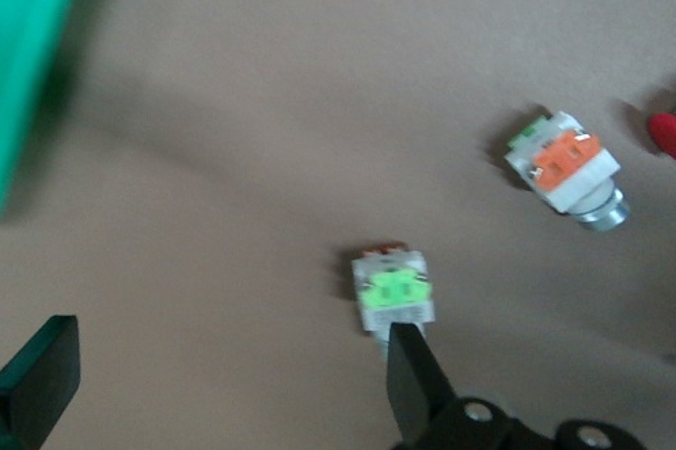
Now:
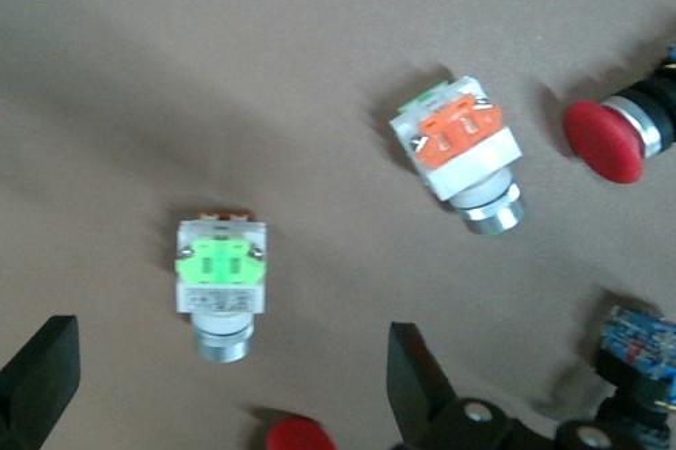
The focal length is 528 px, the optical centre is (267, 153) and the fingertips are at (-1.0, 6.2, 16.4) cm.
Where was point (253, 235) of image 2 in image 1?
[414, 263]
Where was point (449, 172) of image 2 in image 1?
[564, 191]
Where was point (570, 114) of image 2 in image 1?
[653, 123]
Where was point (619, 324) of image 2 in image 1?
out of view
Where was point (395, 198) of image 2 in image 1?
[518, 212]
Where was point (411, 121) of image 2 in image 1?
[525, 156]
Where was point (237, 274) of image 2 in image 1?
[409, 295]
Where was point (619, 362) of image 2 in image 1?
out of view
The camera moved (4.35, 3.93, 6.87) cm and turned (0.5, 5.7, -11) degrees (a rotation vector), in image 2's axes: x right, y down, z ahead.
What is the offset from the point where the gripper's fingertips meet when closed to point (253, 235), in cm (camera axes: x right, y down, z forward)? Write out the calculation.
Same point in image 1: (414, 263)
Lens distortion: small
Without the rotation = (414, 263) rotated by (-0.5, -5.7, 11) degrees = (336, 286)
Parallax in x = 336 - 253 = 83 px
Pixels from centre = 336 - 267 = 69 px
Depth = (focal length * move right - pixels from centre * move ahead) / parallax = (528 * 4.35 - 69 * 6.87) / 83 = (2296.8 - 474.03) / 83 = 1822.77 / 83 = 22.0 cm
Right of the camera = (x - centre x) * depth / focal length = (253 - 267) * 22.0 / 528 = -0.6 cm
Down from the camera = (y - centre y) * depth / focal length = (235 - 153) * 22.0 / 528 = 3.4 cm
From the fingertips = (right, down, depth) - fingertips = (-0.6, 3.4, 22.0) - (-1.0, 6.2, 16.4) = (0.4, -2.8, 5.6) cm
Would closing now pinch that exact spot? no
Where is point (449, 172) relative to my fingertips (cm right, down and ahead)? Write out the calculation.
Same point in image 1: (564, 191)
Lens distortion: small
Without the rotation = (564, 191) rotated by (-0.5, -5.7, 11) degrees = (487, 242)
Parallax in y = 242 - 172 = 70 px
Pixels from centre = 242 - 153 = 89 px
Depth = (focal length * move down - pixels from centre * move ahead) / parallax = (528 * 3.93 - 89 * 6.87) / 70 = (2075.04 - 611.43) / 70 = 1463.61 / 70 = 20.9 cm
Right of the camera = (x - centre x) * depth / focal length = (449 - 267) * 20.9 / 528 = 7.2 cm
Down from the camera = (y - centre y) * depth / focal length = (172 - 153) * 20.9 / 528 = 0.8 cm
From the fingertips = (right, down, depth) - fingertips = (7.2, 0.8, 20.9) - (-1.0, 6.2, 16.4) = (8.2, -5.4, 4.5) cm
Would closing now pinch that exact spot? no
